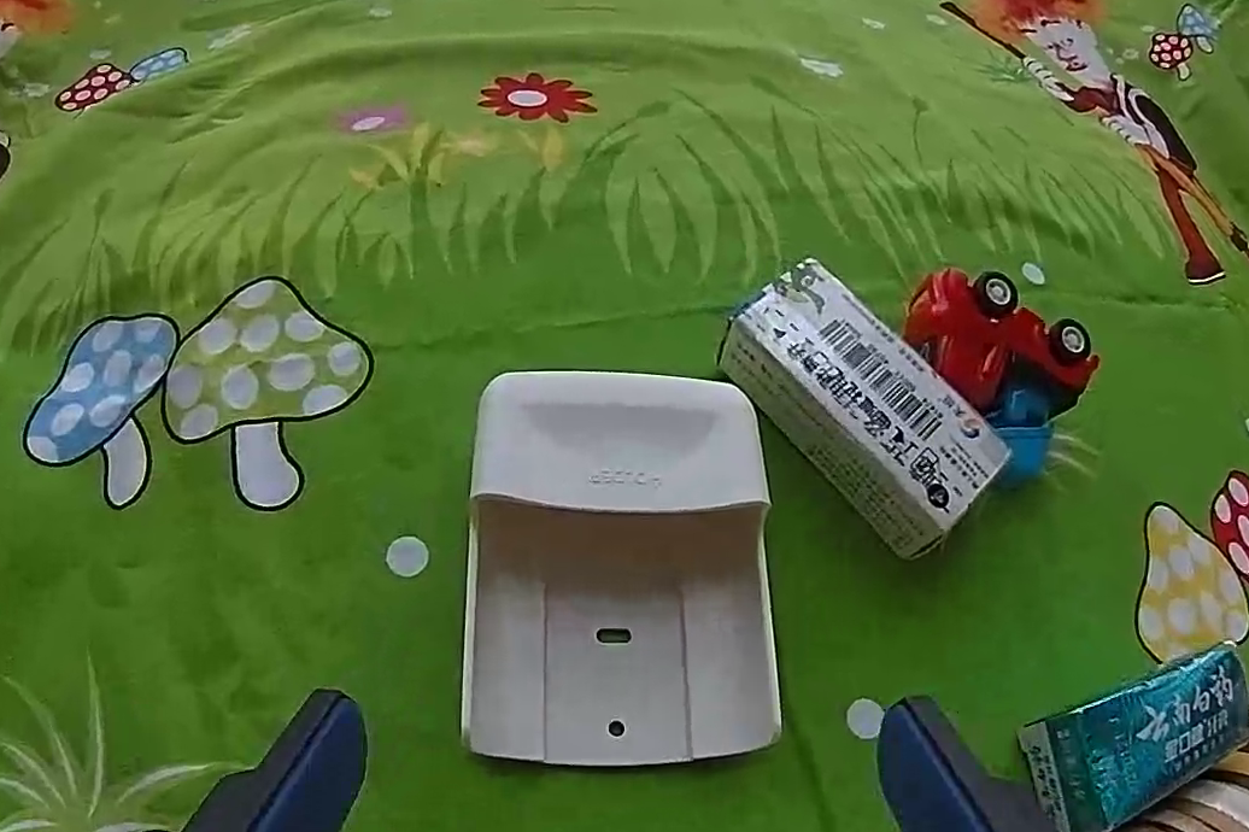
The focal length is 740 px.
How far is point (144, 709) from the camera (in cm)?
13.8
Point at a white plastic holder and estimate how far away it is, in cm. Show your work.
Pixel: (619, 579)
Endpoints: (621, 373), (621, 767)
Apparent span = 767 − 373 = 394 px
Real span ≈ 8.5 cm
Distance from the camera = focal length × real span / apparent span = 740 × 8.5 / 394 = 16.0 cm
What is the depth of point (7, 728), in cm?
12.5
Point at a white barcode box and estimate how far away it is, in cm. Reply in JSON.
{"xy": [860, 404], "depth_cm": 16.8}
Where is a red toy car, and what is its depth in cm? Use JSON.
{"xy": [998, 344], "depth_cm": 17.8}
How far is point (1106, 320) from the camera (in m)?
0.231
